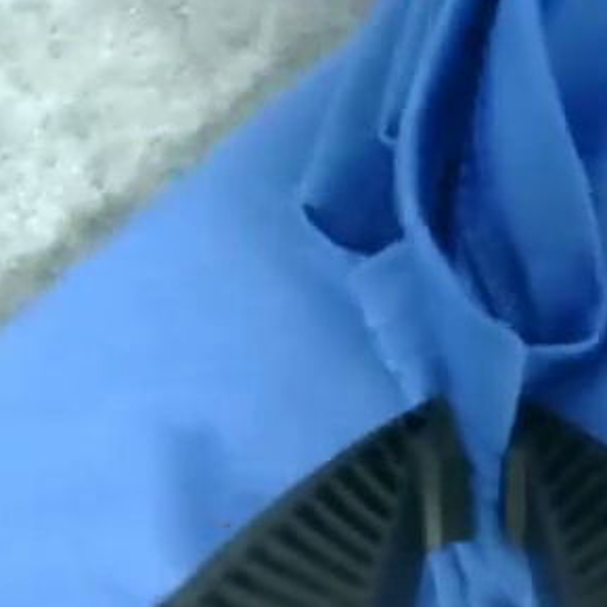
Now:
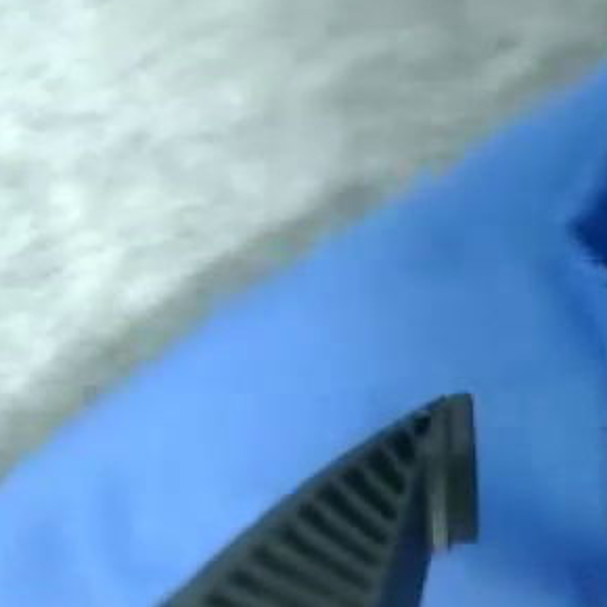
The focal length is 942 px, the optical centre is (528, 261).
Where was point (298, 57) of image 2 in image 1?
[27, 80]
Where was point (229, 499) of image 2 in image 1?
[25, 544]
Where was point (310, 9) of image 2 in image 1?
[30, 28]
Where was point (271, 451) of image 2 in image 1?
[59, 492]
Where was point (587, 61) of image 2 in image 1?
[331, 50]
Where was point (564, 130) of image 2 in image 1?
[306, 128]
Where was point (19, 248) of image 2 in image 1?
out of view
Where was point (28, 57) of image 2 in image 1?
out of view
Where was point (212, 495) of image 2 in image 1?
[7, 542]
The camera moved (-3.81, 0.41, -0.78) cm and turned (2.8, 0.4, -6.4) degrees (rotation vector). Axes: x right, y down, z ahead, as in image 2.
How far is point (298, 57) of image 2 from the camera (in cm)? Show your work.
In image 1: (27, 80)
Lens distortion: small
With the camera's turn undone = (27, 80) rotated by (-2.8, -0.4, 6.4) degrees = (44, 72)
Shift in x = 44 - 298 = -254 px
Pixels from centre = 44 - 528 = -484 px
Depth = (focal length * move right - pixels from centre * move ahead) / shift = (942 * (-3.81) - (-484) * (-0.78)) / (-254) = (-3589.02 - 377.52) / (-254) = -3966.54 / (-254) = 15.6 cm
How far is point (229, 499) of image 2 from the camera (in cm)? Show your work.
In image 1: (25, 544)
Lens distortion: small
With the camera's turn undone = (25, 544) rotated by (-2.8, -0.4, 6.4) degrees = (-23, 536)
Shift in x = -23 - 229 = -252 px
Pixels from centre = -23 - 528 = -551 px
Depth = (focal length * move right - pixels from centre * move ahead) / shift = (942 * (-3.81) - (-551) * (-0.78)) / (-252) = (-3589.02 - 429.78) / (-252) = -4018.8 / (-252) = 15.9 cm
